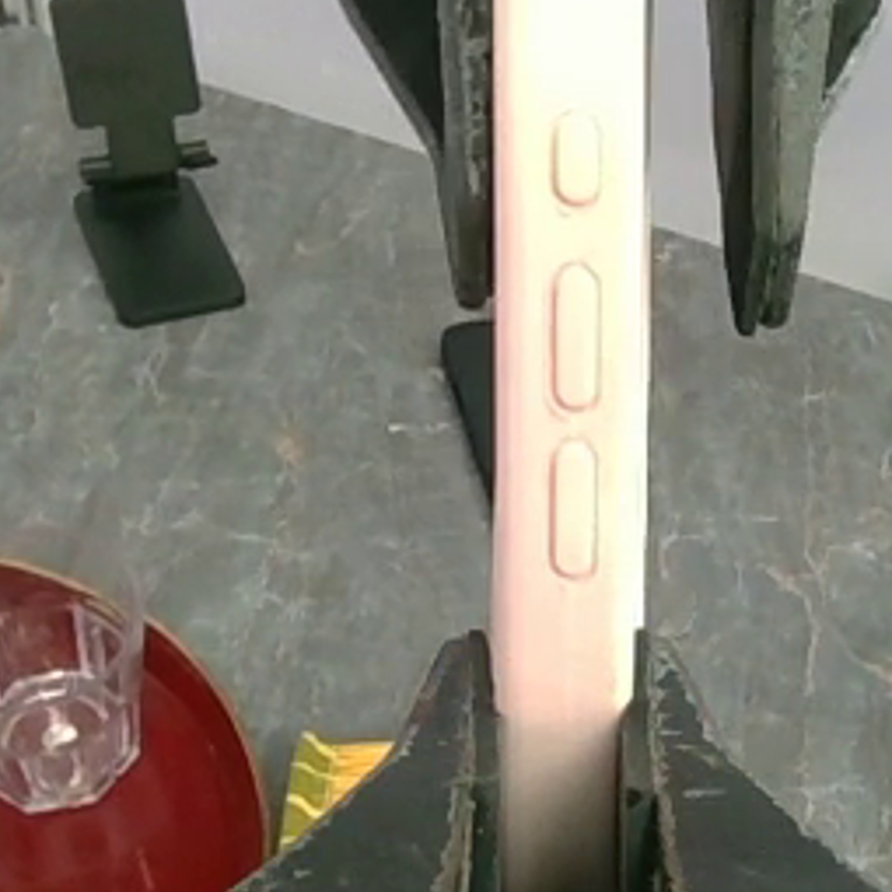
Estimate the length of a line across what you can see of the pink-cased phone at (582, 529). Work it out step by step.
Real span ≈ 1.2 cm
Edge pixels: (495, 529), (645, 530)
Apparent span = √((645 − 495)² + (530 − 529)²) = 150 px
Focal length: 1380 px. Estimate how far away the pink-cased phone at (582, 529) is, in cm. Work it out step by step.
Distance from the camera = focal length × real span / apparent span = 1380 × 1.2 / 150 = 11.0 cm
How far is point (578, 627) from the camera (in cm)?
11.3
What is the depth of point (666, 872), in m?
0.09
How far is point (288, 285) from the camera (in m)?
0.78
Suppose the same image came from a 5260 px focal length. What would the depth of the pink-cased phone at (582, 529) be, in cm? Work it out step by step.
Distance from the camera = focal length × real span / apparent span = 5260 × 1.2 / 150 = 42.1 cm
